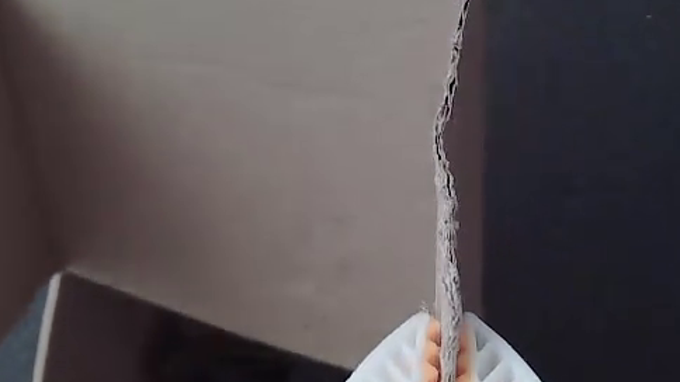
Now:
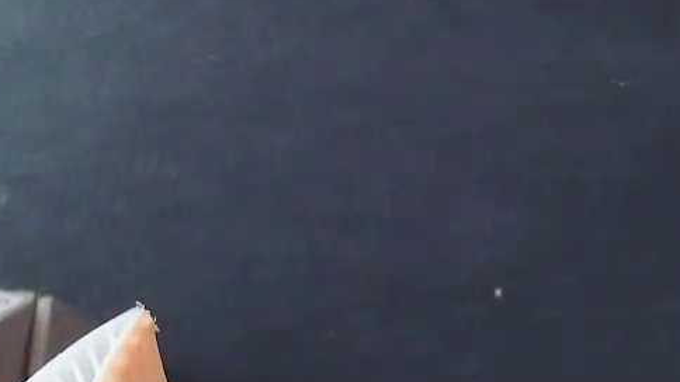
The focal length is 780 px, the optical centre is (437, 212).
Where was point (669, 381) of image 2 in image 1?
out of view
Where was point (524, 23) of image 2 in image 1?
out of view
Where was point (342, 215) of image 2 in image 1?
out of view
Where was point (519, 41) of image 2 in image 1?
out of view
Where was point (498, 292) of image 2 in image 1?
out of view
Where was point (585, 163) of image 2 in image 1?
out of view
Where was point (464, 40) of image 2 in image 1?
out of view
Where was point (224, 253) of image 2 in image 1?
[679, 284]
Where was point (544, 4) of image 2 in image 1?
out of view
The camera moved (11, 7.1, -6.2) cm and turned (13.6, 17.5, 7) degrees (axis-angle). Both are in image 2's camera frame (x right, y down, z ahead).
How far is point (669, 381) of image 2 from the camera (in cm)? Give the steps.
In image 1: out of view, so can't triangulate
Estimated depth ≈ 31.2 cm
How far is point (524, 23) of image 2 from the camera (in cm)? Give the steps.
In image 1: out of view, so can't triangulate
Estimated depth ≈ 39.4 cm
